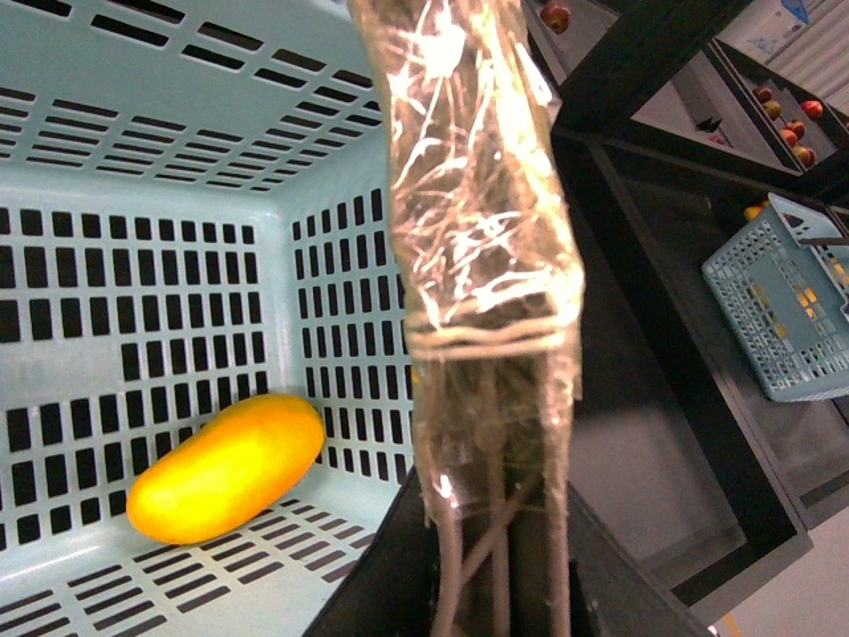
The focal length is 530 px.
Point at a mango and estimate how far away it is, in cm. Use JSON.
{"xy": [258, 447], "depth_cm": 27.6}
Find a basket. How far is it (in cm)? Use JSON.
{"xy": [779, 288], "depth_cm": 121.5}
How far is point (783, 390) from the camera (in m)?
1.223
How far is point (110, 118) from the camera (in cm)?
21.8
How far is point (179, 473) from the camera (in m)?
0.261
